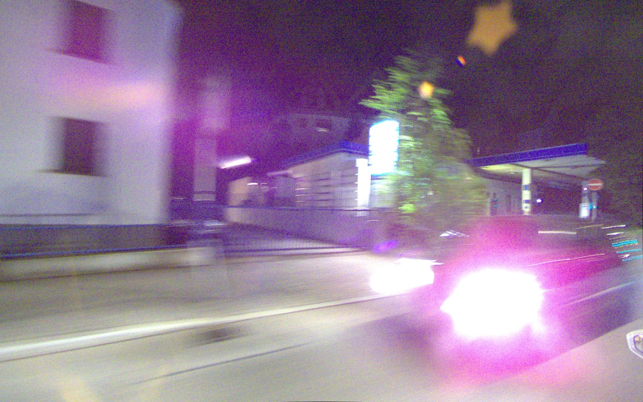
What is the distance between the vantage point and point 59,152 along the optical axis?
887cm

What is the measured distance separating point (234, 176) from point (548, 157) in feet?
83.0

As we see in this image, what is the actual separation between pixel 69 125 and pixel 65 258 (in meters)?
4.29

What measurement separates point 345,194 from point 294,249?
471cm

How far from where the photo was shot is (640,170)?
60.3 feet

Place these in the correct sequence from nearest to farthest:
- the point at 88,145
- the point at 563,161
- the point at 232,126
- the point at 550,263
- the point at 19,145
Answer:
the point at 550,263, the point at 19,145, the point at 88,145, the point at 563,161, the point at 232,126

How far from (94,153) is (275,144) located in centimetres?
2273

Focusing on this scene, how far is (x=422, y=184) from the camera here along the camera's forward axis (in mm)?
10474

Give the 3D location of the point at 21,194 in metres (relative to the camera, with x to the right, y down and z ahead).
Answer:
(-7.58, -0.22, 8.28)

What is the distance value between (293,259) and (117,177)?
5.52m

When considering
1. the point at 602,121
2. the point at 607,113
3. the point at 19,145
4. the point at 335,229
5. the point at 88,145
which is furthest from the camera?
the point at 602,121

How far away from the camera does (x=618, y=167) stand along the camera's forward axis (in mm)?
19647

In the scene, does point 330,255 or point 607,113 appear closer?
point 330,255

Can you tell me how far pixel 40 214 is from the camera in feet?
27.7

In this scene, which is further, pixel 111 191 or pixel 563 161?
pixel 563 161

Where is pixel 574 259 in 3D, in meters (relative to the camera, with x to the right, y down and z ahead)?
(2.94, 0.63, 3.87)

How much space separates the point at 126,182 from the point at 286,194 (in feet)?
34.7

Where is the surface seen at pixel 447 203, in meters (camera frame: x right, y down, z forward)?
(4.19, -0.01, 11.14)

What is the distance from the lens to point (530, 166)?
30.4 meters

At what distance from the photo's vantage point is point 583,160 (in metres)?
27.1

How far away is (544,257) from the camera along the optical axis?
370cm

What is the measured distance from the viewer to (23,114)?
27.2ft

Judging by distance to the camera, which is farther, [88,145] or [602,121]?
[602,121]
